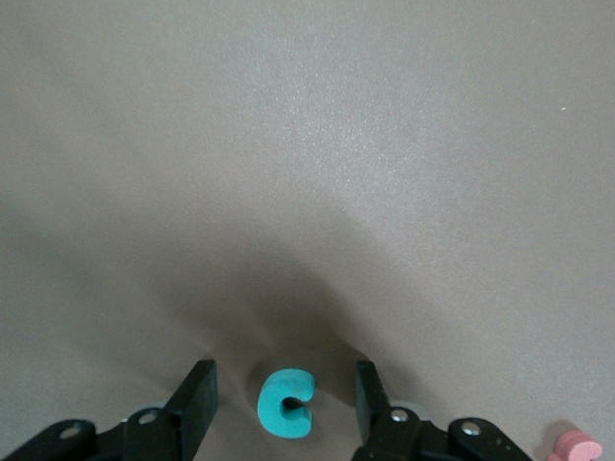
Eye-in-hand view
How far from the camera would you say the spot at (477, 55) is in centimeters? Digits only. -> 14.3
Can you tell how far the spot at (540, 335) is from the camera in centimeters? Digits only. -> 14.9
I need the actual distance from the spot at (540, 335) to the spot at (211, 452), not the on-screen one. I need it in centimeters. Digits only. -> 14.0
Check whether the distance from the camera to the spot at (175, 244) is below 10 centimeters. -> no
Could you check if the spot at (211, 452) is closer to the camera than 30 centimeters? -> yes
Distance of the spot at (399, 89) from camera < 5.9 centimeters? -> no
